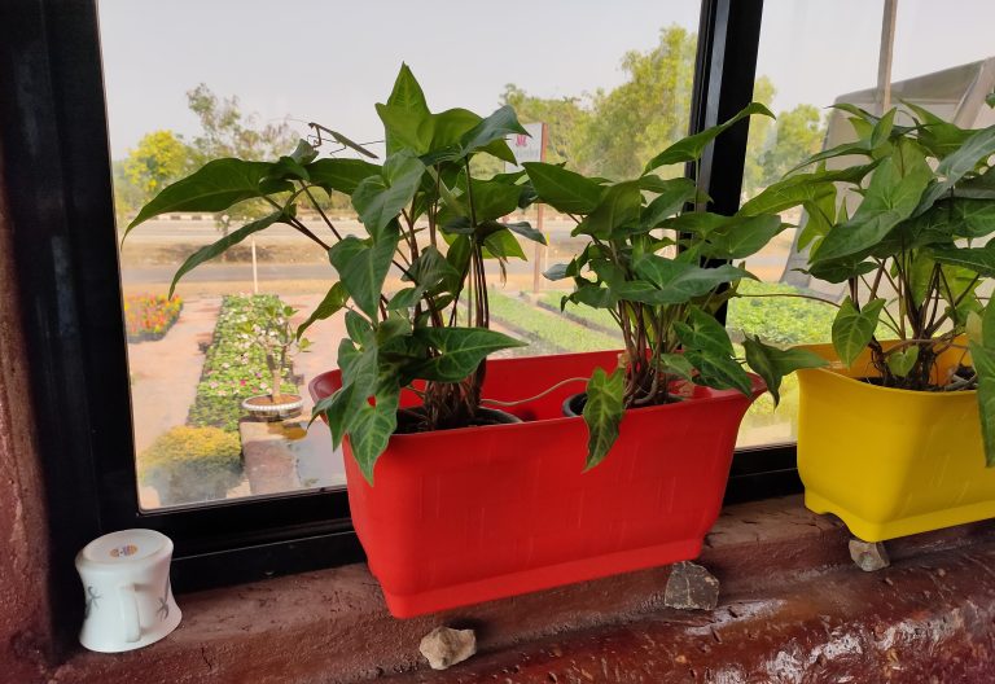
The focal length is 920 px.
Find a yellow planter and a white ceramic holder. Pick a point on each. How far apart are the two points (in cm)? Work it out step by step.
Yellow planter: at (889, 454), depth ≈ 73.7 cm
White ceramic holder: at (127, 591), depth ≈ 62.2 cm
Gap across the image ≈ 56.8 cm
Depth gap = 73.7 - 62.2 = 11.5 cm
Total distance = √(gap across the image² + depth gap²) = √(56.8² + 11.5²) = 58.0 cm
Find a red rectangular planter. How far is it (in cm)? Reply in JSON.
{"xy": [539, 491], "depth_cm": 63.0}
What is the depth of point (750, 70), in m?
0.809
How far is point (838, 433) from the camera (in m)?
0.774
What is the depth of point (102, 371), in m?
0.653
